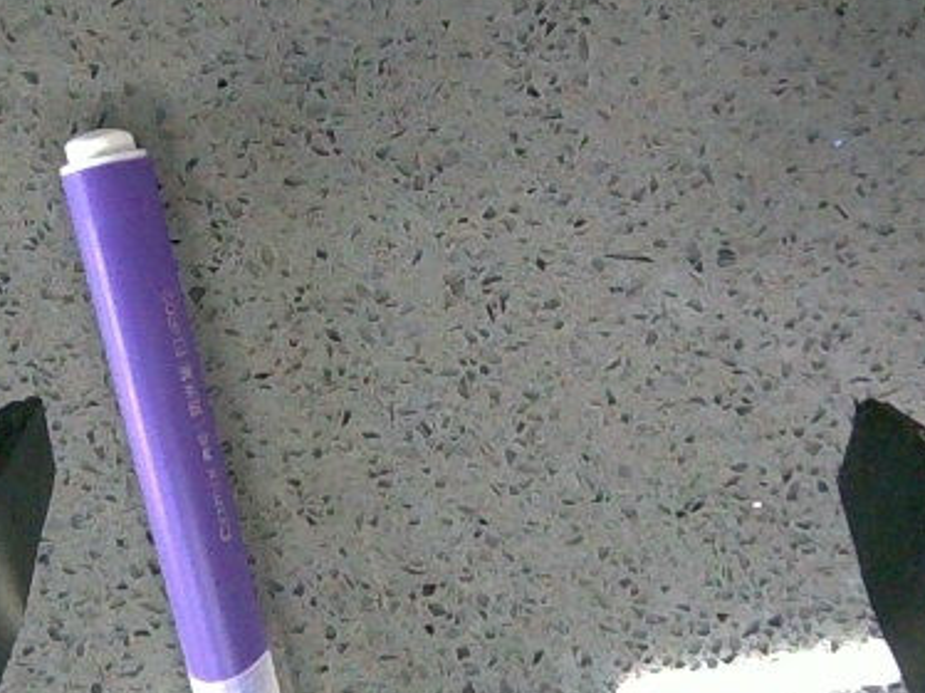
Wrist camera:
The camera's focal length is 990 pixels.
Question: Tell me how far the end effector's fingertips are from the purple pen @ (110, 181).
Answer: 0.086 m.

